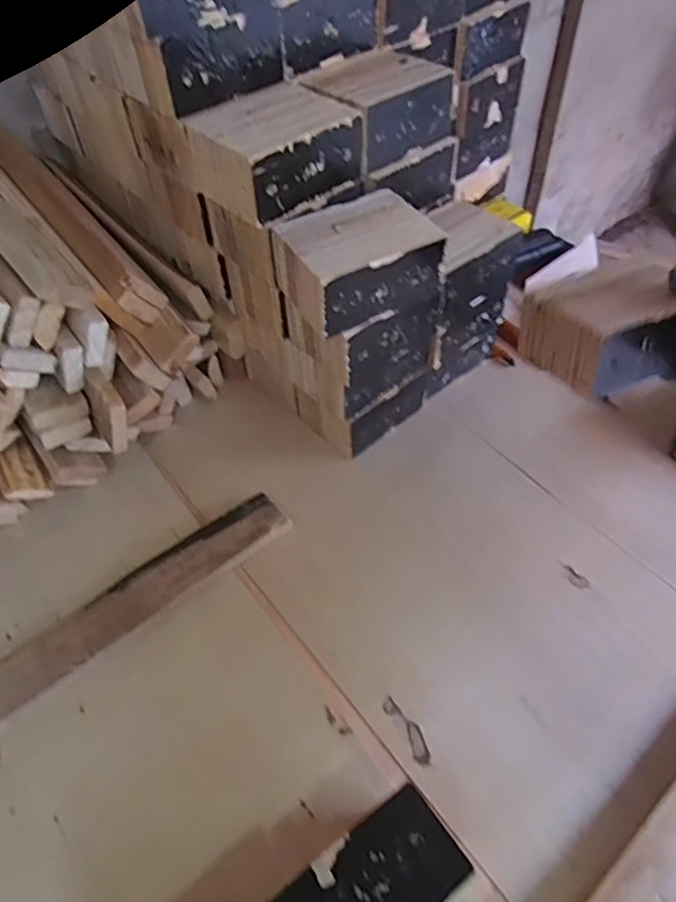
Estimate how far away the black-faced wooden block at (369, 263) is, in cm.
51.7
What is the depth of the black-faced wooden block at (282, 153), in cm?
52.7
